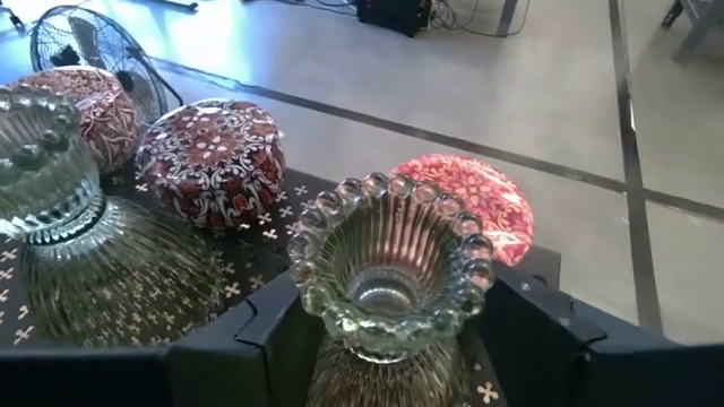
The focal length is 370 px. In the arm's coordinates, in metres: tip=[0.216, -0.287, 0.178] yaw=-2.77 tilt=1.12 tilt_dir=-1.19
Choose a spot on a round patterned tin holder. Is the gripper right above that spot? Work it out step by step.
Round patterned tin holder: pixel (212, 165)
Where the gripper would land: (404, 266)
Gap right in the picture ~ -0.076 m
Gap up in the picture ~ 0.053 m
Picture right, in the arm's axes = (cos(yaw), sin(yaw)) = (cos(-2.77), sin(-2.77)) = (-0.932, -0.363)
Picture up, in the arm's axes = (-sin(yaw), cos(yaw)) = (0.363, -0.932)
Move = gap right * picture right + gap up * picture up = -0.076 * (-0.932, -0.363) + 0.053 * (0.363, -0.932) = (0.090, -0.022) m
Target = tip + move = (0.216, -0.287) + (0.090, -0.022) = (0.306, -0.309) m
Distance to move = sqrt(0.090**2 + (-0.022)**2) = 0.093 m
Lined up (within 0.02 m)? 0.093 >= 0.02, so no
